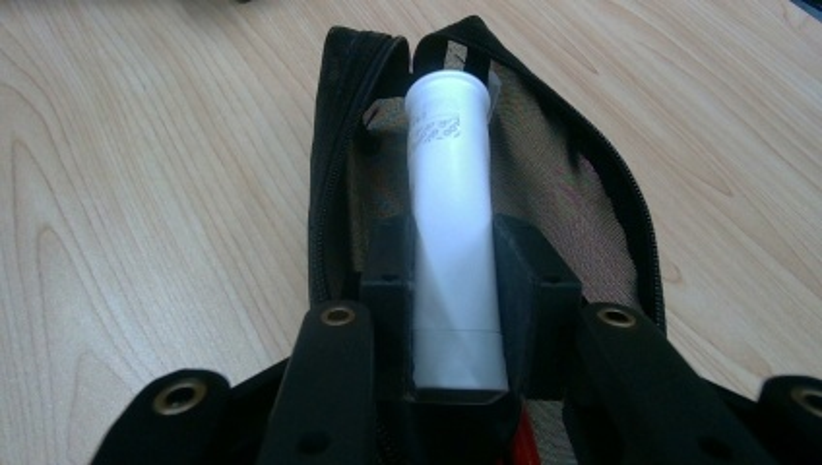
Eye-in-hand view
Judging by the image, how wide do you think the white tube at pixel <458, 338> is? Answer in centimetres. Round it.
about 2 cm
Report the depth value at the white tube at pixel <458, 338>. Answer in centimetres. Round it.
about 9 cm
